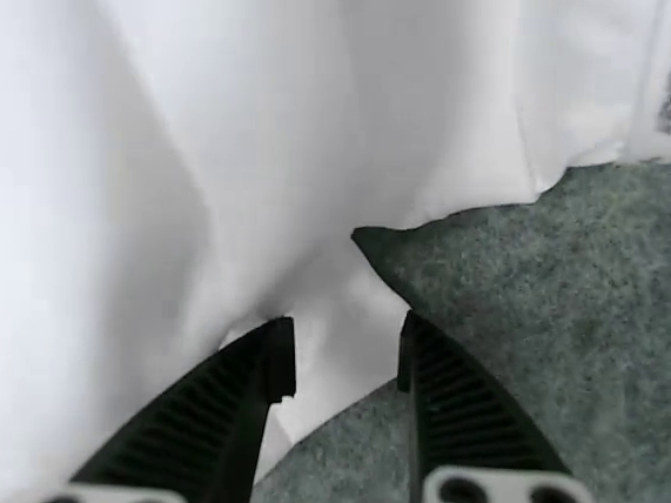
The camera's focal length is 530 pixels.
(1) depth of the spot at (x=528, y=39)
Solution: The spot at (x=528, y=39) lies at roughly 137 mm from the camera.
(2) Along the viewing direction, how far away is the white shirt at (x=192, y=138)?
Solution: The distance from the camera to the white shirt at (x=192, y=138) is 139 mm.
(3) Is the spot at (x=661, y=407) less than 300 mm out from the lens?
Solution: yes
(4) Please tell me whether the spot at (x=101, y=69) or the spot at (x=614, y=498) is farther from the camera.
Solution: Comparing how far the spot at (x=101, y=69) and the spot at (x=614, y=498) are from the camera, the farther is the spot at (x=614, y=498).
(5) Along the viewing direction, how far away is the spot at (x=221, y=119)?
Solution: Measured from the camera, the spot at (x=221, y=119) is 138 mm away.
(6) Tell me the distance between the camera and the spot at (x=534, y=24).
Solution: By my estimate, the spot at (x=534, y=24) is 136 mm from the camera.
